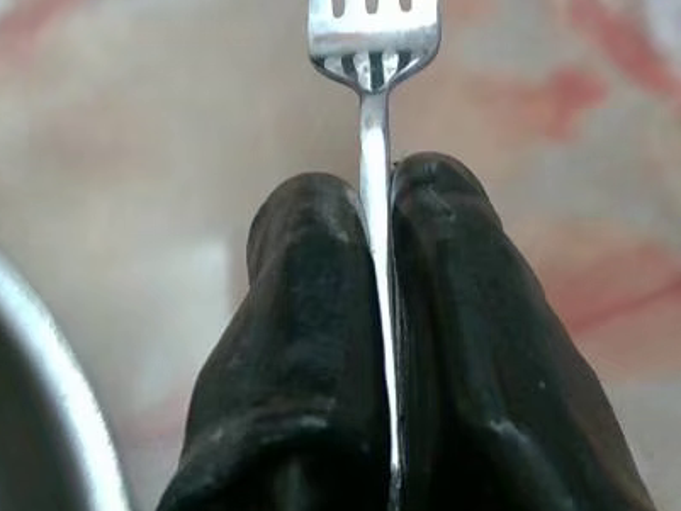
Camera-to-spot at (544,102) range (centimetres)?
19.6
In terms of distance from the camera, does the spot at (591,99) exceed the spot at (225,201)? Reply YES or NO.
YES
So how far away from us is the spot at (148,33) in this picture (centimetres)?
18.7
What depth does the camera see the spot at (664,172) at (centimetres)?
18.6
between the spot at (153,460) and the spot at (649,226) which is further from camera
spot at (649,226)
distance the spot at (153,460) and the spot at (591,99)
(Unit: centimetres)
15.9
